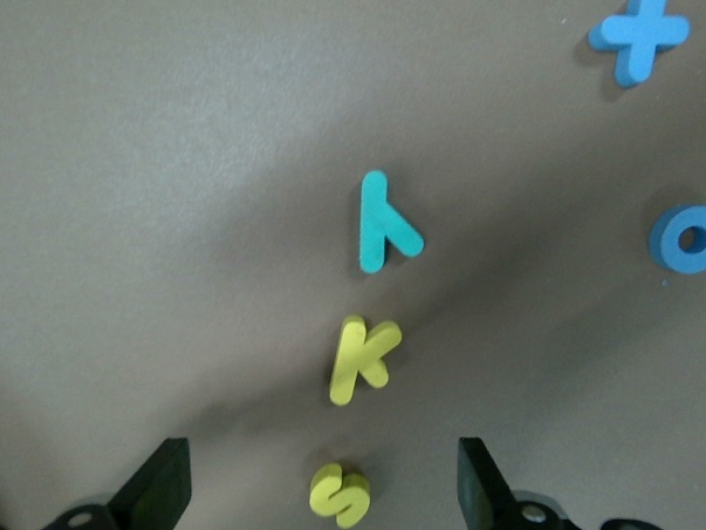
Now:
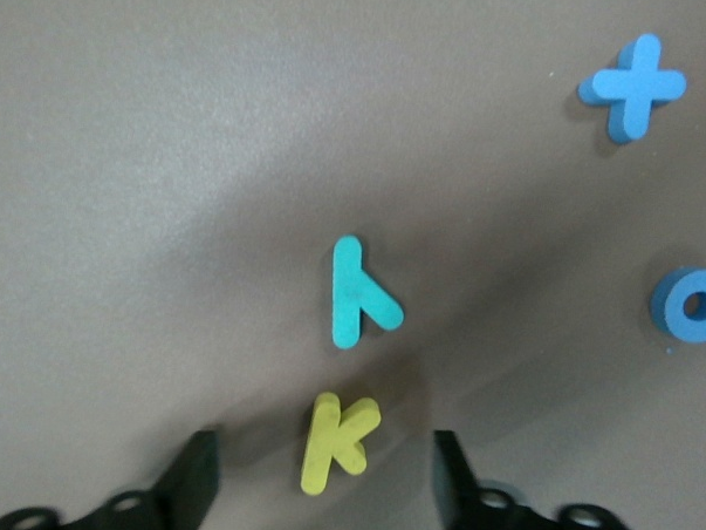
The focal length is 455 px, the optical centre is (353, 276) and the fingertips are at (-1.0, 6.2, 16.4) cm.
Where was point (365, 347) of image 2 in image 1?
[389, 273]
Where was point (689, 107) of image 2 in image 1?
[691, 52]
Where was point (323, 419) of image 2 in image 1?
[350, 337]
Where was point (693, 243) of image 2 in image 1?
[690, 181]
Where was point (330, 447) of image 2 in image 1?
[356, 362]
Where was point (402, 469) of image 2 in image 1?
[420, 386]
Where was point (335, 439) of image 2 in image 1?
[360, 355]
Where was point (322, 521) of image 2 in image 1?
[348, 430]
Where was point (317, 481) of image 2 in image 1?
[345, 392]
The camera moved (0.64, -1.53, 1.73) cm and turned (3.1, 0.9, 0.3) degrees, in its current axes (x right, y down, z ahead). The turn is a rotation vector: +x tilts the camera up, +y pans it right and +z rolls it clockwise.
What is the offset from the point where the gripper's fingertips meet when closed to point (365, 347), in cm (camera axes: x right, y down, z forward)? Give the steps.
In image 1: (389, 273)
Lens distortion: small
Without the rotation = (389, 273) rotated by (-3.1, -0.9, -0.3) degrees = (382, 297)
Disparity in y = 297 − 347 = -50 px
Pixels from centre = 297 − 276 = 21 px
Depth = (focal length × move down − pixels from centre × move ahead) ÷ disparity = (455 × (-1.53) − 21 × 1.73) ÷ (-50) = (-696.15 − 36.33) ÷ (-50) = -732.48 ÷ (-50) = 14.6 cm
Right of the camera = (x − centre x) × depth ÷ focal length = (365 − 353) × 14.6 ÷ 455 = 0.4 cm
Down from the camera = (y − centre y) × depth ÷ focal length = (347 − 276) × 14.6 ÷ 455 = 2.3 cm
From the fingertips = (right, down, depth) − fingertips = (0.4, 2.3, 14.6) − (-1.0, 6.2, 16.4) = (1.4, -3.9, -1.8) cm
Is that point where the fingertips would close? no
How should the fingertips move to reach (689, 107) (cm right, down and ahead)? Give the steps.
In image 1: (691, 52)
Lens distortion: small
Without the rotation = (691, 52) rotated by (-3.1, -0.9, -0.3) degrees = (671, 82)
Disparity in y = 82 − 107 = -25 px
Pixels from centre = 82 − 276 = -194 px
Depth = (focal length × move down − pixels from centre × move ahead) ÷ disparity = (455 × (-1.53) − (-194) × 1.73) ÷ (-25) = (-696.15 − (-335.62)) ÷ (-25) = -360.53 ÷ (-25) = 14.4 cm
Right of the camera = (x − centre x) × depth ÷ focal length = (689 − 353) × 14.4 ÷ 455 = 10.6 cm
Down from the camera = (y − centre y) × depth ÷ focal length = (107 − 276) × 14.4 ÷ 455 = -5.3 cm
From the fingertips = (right, down, depth) − fingertips = (10.6, -5.3, 14.4) − (-1.0, 6.2, 16.4) = (11.6, -11.5, -2.0) cm
Is that point where the fingertips would close? no
